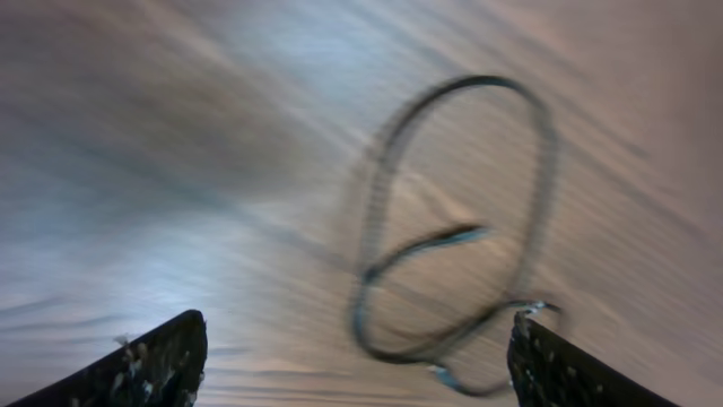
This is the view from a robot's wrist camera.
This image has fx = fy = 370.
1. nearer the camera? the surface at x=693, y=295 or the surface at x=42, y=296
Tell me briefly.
The surface at x=42, y=296, I think.
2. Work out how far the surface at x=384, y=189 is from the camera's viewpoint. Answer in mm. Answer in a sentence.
It's about 232 millimetres away.
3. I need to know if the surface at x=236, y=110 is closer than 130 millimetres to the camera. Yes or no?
no
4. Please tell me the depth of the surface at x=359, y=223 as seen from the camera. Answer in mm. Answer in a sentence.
Its depth is about 236 millimetres.
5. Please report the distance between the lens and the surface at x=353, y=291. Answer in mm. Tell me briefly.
About 258 millimetres from the camera.
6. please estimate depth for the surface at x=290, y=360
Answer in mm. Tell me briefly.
Around 266 millimetres.
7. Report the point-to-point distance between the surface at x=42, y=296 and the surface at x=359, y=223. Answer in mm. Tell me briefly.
approx 177 millimetres
